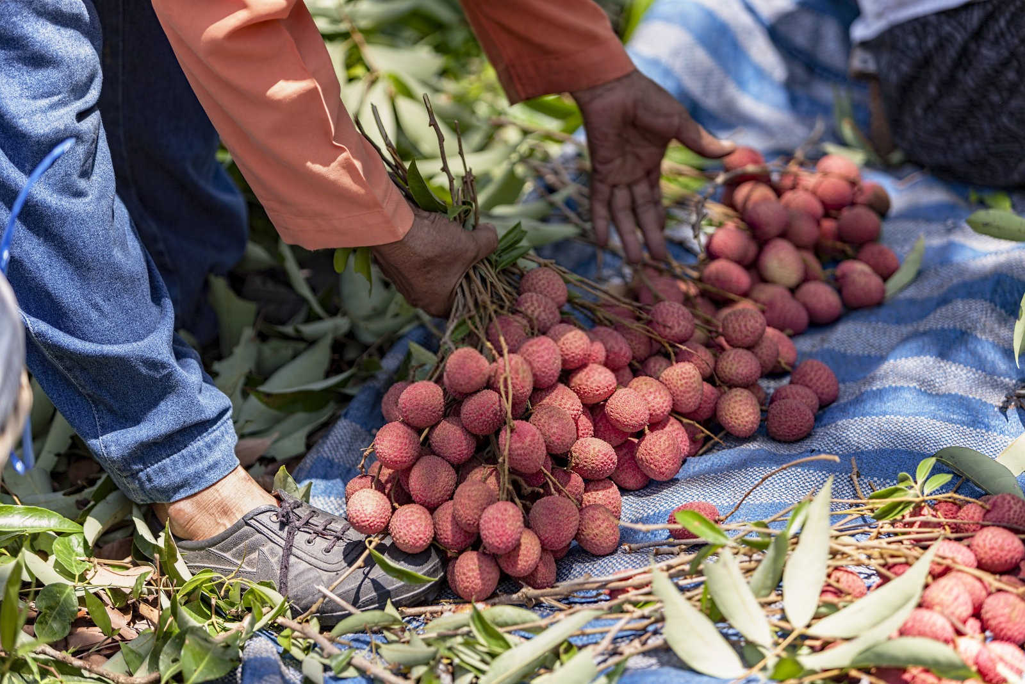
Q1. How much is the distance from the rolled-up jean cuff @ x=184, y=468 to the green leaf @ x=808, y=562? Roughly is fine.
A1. 531 mm

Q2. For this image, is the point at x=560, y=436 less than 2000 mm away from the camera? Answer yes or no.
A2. Yes

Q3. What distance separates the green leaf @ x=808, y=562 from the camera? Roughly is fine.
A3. 870 mm

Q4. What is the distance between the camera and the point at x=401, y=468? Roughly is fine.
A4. 1016 mm

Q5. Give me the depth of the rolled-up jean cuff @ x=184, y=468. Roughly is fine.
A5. 1038 mm

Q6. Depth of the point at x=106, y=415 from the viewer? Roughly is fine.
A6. 1009 mm

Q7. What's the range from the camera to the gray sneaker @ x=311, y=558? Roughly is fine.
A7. 1025 mm

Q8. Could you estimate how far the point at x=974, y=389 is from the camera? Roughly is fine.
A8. 1132 mm

